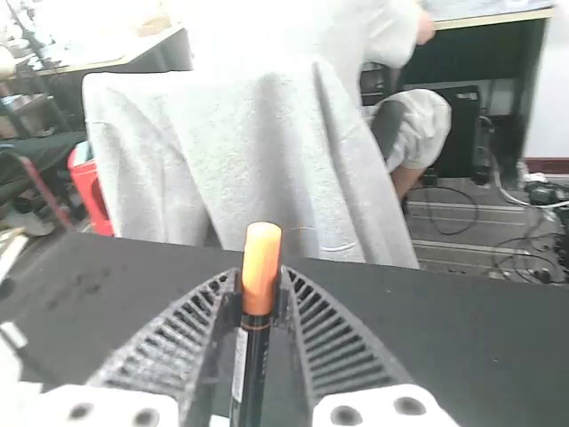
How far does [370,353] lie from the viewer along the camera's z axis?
0.092 meters

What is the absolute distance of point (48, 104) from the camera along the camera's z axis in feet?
6.851

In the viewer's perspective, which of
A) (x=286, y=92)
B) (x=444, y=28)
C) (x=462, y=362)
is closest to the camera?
(x=462, y=362)

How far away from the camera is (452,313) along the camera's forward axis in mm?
422

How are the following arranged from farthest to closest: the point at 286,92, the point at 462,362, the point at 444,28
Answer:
the point at 444,28 → the point at 286,92 → the point at 462,362

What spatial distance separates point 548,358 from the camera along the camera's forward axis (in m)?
0.368

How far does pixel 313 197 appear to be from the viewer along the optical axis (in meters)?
0.665

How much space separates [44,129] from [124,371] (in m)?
2.402

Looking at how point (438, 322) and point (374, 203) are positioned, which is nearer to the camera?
point (438, 322)

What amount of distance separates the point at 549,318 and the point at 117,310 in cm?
51.4

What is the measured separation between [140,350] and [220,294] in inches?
1.09

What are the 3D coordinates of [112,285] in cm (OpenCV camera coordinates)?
(-24.6, 11.3, 59.8)

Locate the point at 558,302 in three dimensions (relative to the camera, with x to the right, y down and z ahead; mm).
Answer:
(278, 94, 402)

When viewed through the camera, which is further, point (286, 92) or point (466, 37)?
point (466, 37)

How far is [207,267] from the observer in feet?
1.872

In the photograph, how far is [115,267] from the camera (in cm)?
62.5

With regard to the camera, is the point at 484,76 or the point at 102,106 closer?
the point at 102,106

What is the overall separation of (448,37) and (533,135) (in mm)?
511

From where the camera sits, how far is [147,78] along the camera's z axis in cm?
71.7

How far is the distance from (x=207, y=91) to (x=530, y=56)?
46.38 inches

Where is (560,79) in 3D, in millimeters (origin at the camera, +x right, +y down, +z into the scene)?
(934, -427, 1339)

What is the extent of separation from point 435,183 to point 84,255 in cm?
134.3

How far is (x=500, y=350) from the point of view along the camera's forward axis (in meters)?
0.383
